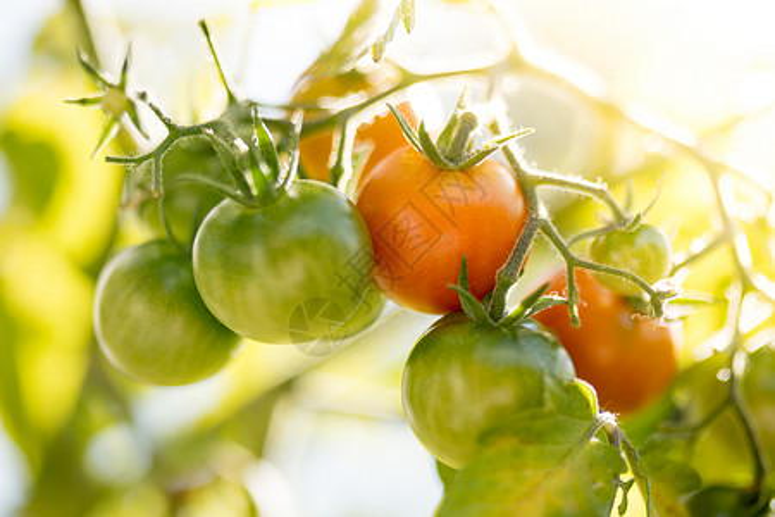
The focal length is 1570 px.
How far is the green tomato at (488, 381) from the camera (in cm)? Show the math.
Opposite edges: (411, 430), (555, 338)
Actual span ≈ 4.3 cm
Span in pixels = sqrt((555 - 411)^2 + (430 - 338)^2) = 171 px
Depth = focal length * actual span / span in pixels = 1570 * 4.3 / 171 = 39.5 cm
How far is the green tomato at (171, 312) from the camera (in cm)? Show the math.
Opposite edges: (117, 253), (195, 383)
Actual span ≈ 4.2 cm
Span in pixels = sqrt((195 - 117)^2 + (383 - 253)^2) = 152 px
Depth = focal length * actual span / span in pixels = 1570 * 4.2 / 152 = 43.4 cm
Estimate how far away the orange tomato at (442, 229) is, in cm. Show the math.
Opposite edges: (358, 210), (526, 211)
Actual span ≈ 4.4 cm
Span in pixels = sqrt((526 - 358)^2 + (211 - 210)^2) = 168 px
Depth = focal length * actual span / span in pixels = 1570 * 4.4 / 168 = 41.1 cm
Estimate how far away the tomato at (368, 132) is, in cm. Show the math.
Opposite edges: (294, 101), (409, 102)
Actual span ≈ 3.4 cm
Span in pixels = sqrt((409 - 294)^2 + (102 - 101)^2) = 115 px
Depth = focal length * actual span / span in pixels = 1570 * 3.4 / 115 = 46.4 cm
